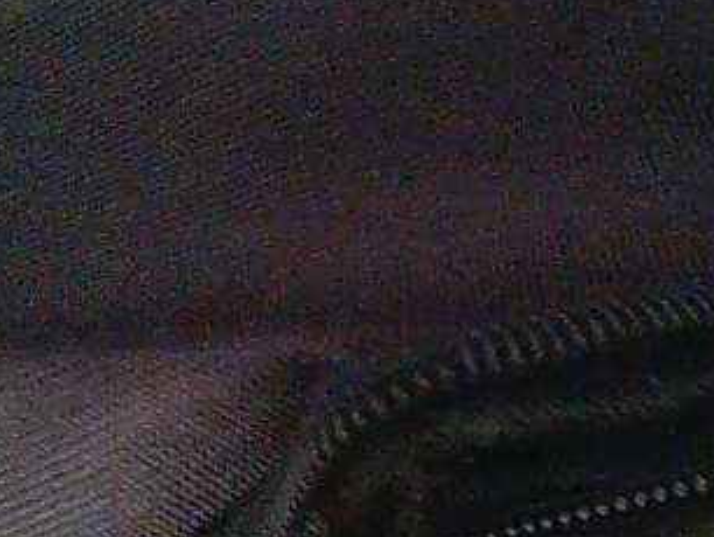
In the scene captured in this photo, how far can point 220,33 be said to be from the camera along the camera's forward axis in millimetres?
170

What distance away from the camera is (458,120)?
0.16 meters

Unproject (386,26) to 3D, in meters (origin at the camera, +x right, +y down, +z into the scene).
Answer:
(0.005, -0.043, 0.162)

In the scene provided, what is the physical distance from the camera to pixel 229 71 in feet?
0.56

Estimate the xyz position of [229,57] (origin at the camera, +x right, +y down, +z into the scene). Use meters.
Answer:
(-0.023, -0.039, 0.170)

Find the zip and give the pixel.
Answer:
[586, 353]

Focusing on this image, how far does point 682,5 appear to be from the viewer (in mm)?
145

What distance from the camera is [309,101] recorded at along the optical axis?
6.55 inches

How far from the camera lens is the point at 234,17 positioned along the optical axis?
169 mm

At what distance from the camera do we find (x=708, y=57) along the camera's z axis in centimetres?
14.2

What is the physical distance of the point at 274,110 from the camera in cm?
16.8
